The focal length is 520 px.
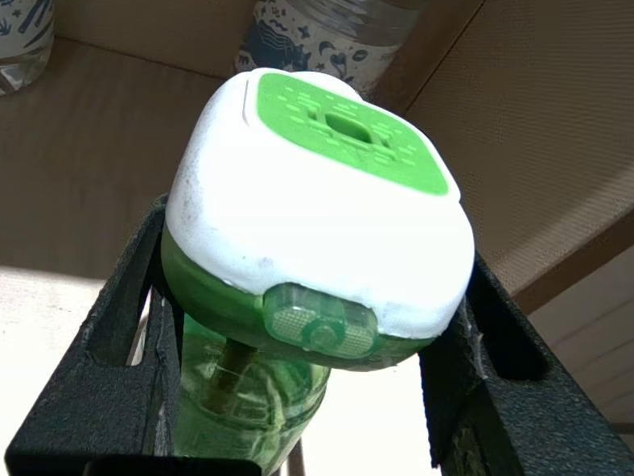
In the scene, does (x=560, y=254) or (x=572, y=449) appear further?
(x=560, y=254)

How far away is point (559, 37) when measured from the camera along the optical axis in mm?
200

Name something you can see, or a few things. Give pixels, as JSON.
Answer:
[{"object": "clear green bottle", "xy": [236, 407]}]

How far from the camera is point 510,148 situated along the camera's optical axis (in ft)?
0.71

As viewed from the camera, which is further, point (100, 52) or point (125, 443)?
point (100, 52)

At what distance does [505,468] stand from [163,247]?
0.06 metres

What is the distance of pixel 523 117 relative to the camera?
21.2 cm

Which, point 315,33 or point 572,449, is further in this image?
point 315,33

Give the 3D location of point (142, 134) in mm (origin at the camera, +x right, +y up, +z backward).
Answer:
(-88, 52, -251)

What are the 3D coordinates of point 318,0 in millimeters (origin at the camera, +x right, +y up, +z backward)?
(-1, 96, -211)

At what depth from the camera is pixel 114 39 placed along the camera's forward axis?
0.890ft

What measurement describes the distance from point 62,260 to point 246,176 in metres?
0.14

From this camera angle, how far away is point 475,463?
8.7 centimetres

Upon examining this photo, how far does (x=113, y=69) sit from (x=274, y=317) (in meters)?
0.24

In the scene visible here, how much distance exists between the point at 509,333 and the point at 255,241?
0.162 feet

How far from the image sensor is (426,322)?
0.09 metres

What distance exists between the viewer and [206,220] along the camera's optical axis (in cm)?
8.2

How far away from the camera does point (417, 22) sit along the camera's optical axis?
237 mm
